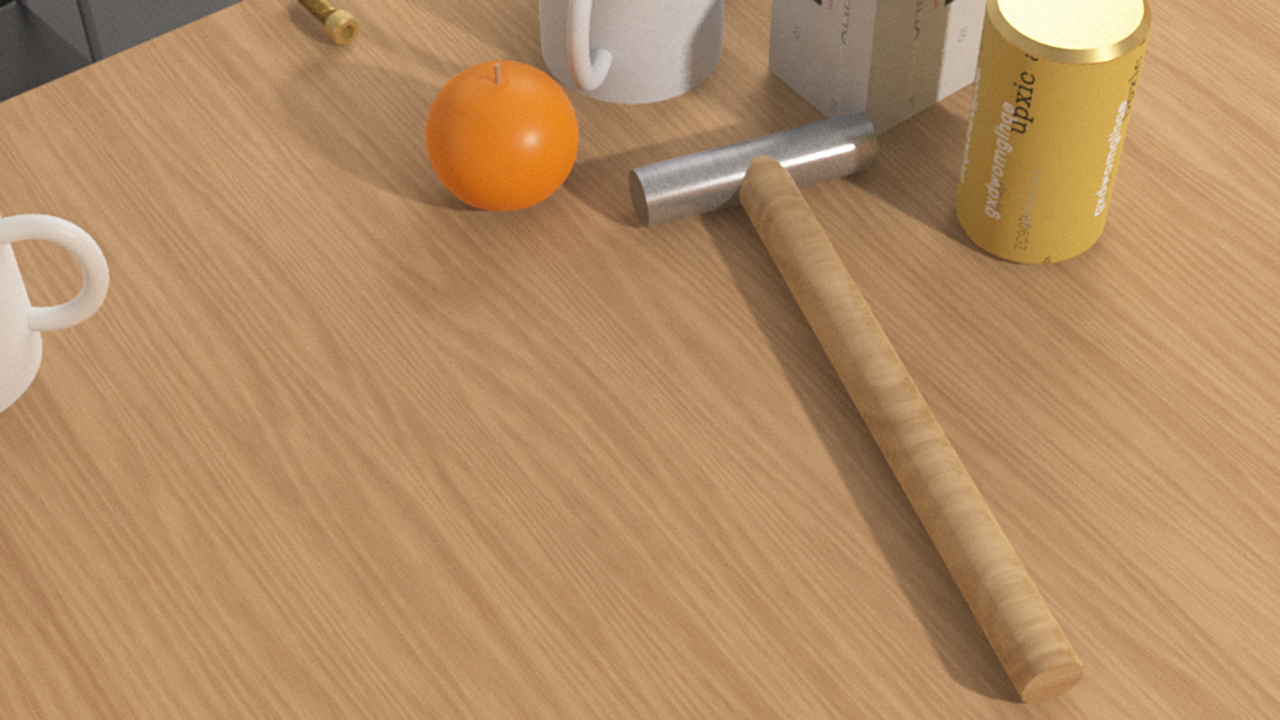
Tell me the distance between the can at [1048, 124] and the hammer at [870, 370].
0.124 m
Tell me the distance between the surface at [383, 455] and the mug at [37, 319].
0.156 m
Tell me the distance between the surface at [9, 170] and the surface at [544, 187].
0.252 m
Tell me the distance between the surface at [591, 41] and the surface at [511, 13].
0.083 m
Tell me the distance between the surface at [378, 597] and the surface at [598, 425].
0.119 m
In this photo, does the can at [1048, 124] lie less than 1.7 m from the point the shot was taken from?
yes
